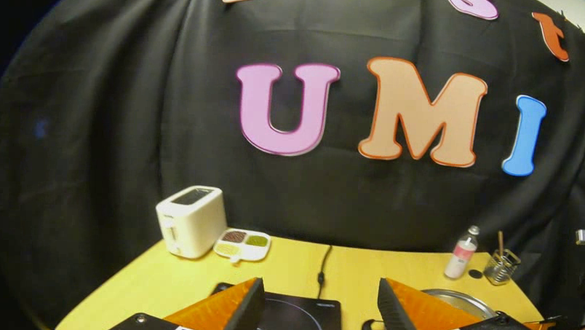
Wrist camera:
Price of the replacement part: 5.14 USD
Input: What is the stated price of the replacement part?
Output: 5.14 USD
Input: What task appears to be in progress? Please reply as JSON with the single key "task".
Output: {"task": "working at a table set up for cooking"}
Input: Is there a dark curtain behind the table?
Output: Yes, there is.
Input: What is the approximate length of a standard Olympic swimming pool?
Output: 50 metres
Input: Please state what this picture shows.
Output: The picture shows a yellow table with a white appliance, a sectioned dish, a bottle and a black cooktop, set before a dark curtain decorated with large colourful letters.
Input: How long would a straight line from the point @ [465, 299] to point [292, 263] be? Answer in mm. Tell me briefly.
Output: It's about 454 mm.
